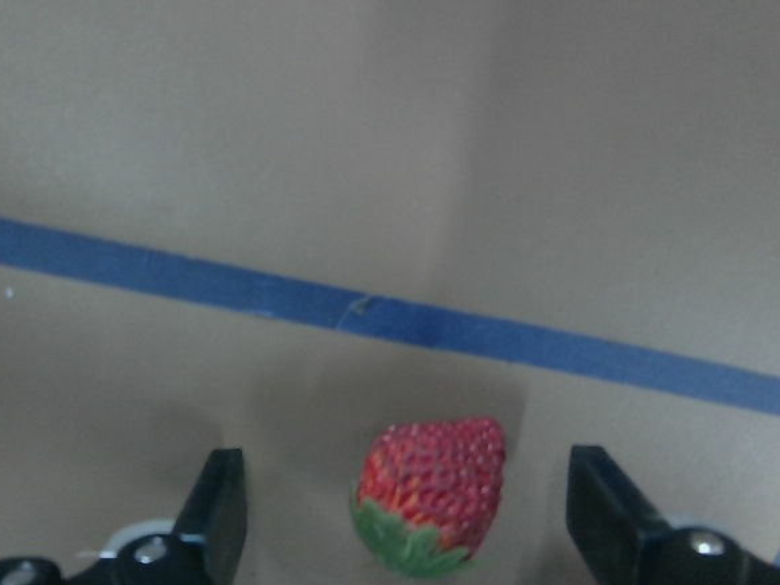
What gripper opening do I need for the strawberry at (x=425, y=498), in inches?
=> About 1.2in, judging by the image.
